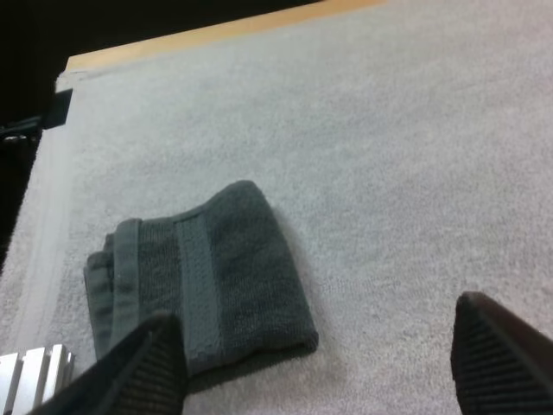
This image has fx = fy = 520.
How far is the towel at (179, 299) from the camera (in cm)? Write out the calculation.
Physical span ≈ 13.8 cm
Opposite edges: (92, 329), (292, 261)
Span in pixels = √((292 - 92)² + (329 - 261)²) = 211 px
Distance = focal length × physical span / span in pixels = 520 × 13.8 / 211 = 34.0 cm
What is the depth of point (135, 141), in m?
0.478
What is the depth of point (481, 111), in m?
0.423
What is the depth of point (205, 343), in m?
0.313
